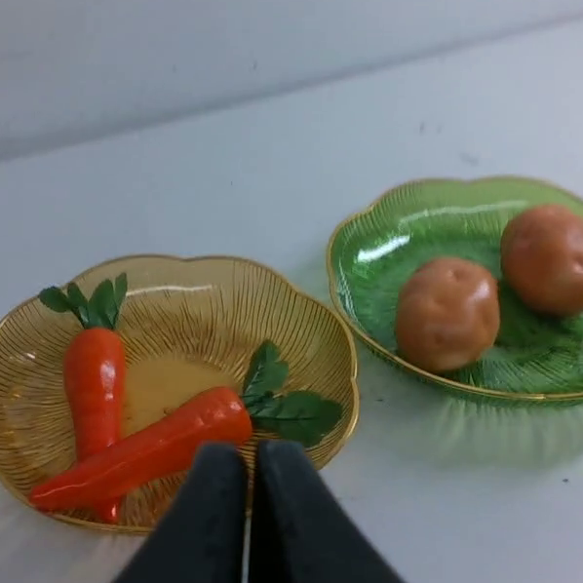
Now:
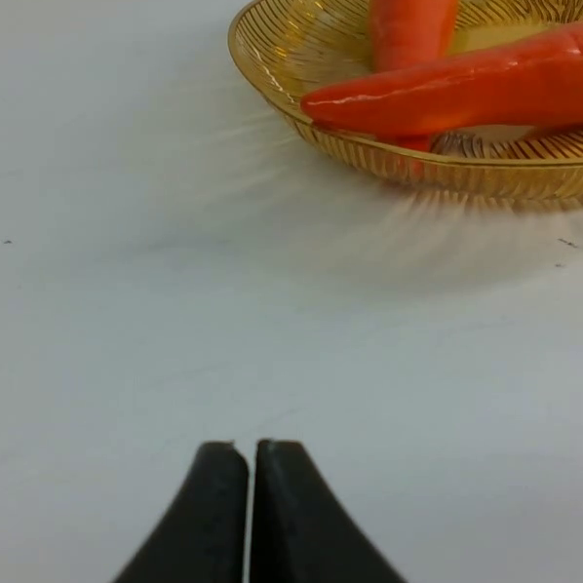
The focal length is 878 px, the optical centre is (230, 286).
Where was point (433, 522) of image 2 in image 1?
out of view
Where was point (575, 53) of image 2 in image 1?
[201, 425]
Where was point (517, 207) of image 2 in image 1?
hidden
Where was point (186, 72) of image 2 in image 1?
out of view
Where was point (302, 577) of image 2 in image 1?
on the gripper
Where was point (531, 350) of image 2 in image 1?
out of view
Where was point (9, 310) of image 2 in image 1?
out of view
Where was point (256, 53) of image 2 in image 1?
out of view
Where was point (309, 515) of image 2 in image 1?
on the gripper
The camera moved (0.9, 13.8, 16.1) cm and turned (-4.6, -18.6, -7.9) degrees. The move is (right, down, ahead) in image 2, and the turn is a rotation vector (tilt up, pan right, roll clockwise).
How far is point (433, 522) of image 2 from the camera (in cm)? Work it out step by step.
In image 1: out of view, so can't triangulate
Depth ~ 24.8 cm
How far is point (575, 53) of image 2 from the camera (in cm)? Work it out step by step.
In image 1: (201, 425)
Lens distortion: small
Without the rotation = (201, 425) rotated by (4.6, 18.6, 7.9) degrees = (477, 372)
Disparity in y = 372 - 53 = 319 px
Pixels from centre = 372 - 286 = 86 px
Depth = (focal length * move down - pixels from centre * move ahead) / disparity = (878 * 13.8 - 86 * 16.1) / 319 = (12116.4 - 1384.6) / 319 = 10731.8 / 319 = 33.6 cm
